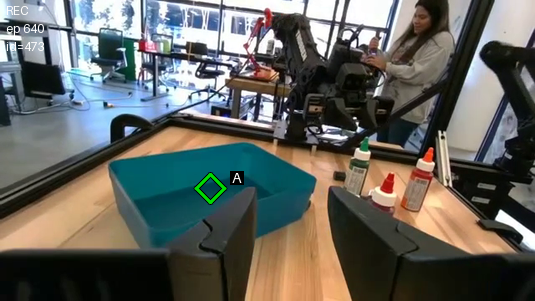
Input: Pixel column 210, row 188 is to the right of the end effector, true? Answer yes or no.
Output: no
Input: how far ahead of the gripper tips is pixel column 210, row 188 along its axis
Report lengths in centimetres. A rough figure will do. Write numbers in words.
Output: thirty-three centimetres
